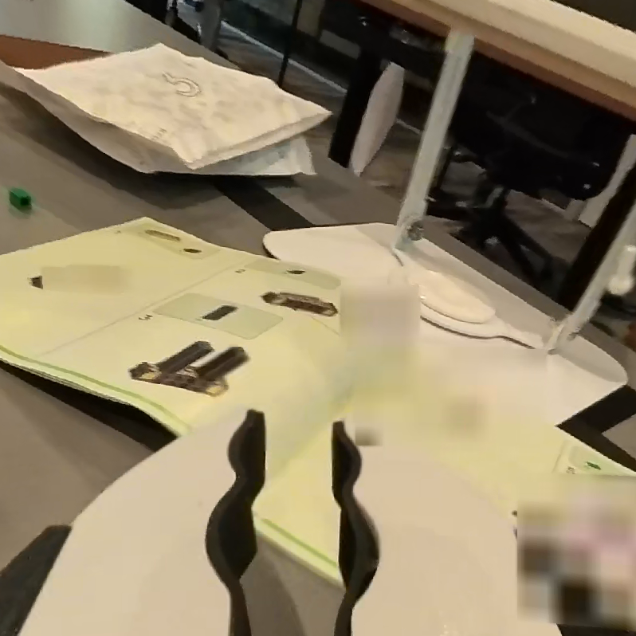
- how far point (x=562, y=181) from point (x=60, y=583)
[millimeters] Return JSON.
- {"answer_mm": 2582}
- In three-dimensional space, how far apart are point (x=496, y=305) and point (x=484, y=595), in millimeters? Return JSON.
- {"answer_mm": 411}
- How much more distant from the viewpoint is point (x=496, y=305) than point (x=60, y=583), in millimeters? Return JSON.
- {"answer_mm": 396}
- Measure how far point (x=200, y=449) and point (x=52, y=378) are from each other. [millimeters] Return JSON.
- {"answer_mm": 156}
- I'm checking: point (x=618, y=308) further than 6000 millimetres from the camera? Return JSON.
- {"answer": false}
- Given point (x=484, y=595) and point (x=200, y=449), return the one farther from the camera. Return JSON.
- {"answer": "point (x=200, y=449)"}
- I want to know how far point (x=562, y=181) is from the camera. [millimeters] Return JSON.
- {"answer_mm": 2459}
